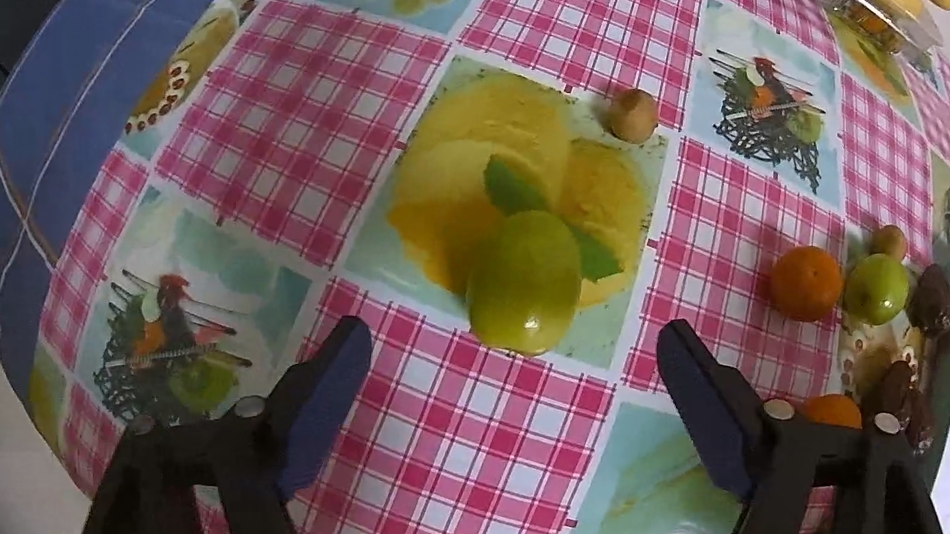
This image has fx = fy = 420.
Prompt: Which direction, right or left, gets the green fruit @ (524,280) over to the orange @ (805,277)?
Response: right

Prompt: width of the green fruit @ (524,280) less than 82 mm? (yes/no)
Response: yes

